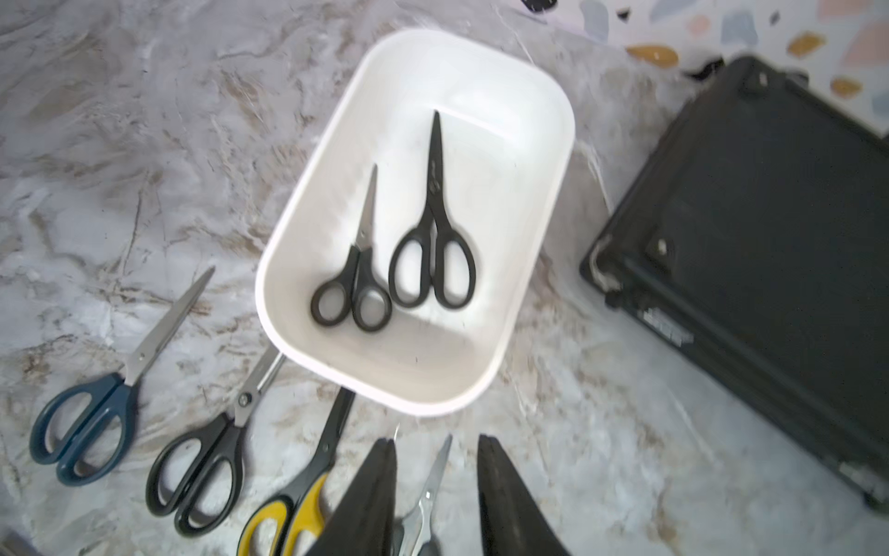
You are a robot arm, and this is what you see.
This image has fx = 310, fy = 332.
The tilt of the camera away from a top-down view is 12 degrees.
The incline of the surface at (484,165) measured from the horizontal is 1 degree.
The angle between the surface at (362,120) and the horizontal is 85 degrees.
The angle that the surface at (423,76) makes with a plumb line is 4 degrees.
